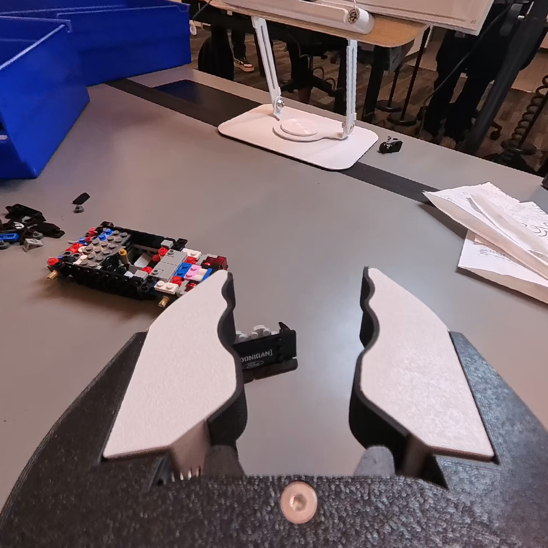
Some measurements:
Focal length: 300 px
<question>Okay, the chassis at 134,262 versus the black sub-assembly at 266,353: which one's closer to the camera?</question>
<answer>the black sub-assembly</answer>
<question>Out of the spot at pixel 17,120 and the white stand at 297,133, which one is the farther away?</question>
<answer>the white stand at 297,133</answer>
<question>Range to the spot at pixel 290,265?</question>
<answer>approximately 28.8cm</answer>
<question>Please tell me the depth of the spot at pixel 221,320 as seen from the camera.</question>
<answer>approximately 9.7cm</answer>
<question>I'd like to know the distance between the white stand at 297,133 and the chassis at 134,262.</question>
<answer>approximately 32.8cm</answer>
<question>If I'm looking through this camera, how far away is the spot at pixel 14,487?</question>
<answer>approximately 16.2cm</answer>
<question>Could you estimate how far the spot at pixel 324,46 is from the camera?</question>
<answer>approximately 168.4cm</answer>
